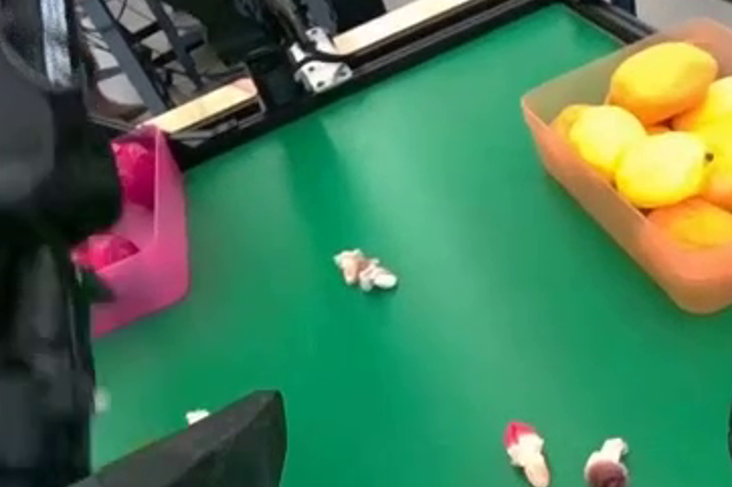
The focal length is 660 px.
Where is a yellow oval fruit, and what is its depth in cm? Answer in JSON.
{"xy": [660, 81], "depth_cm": 49.8}
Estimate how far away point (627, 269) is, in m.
0.494
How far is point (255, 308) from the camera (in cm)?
58.4
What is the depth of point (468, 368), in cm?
47.1
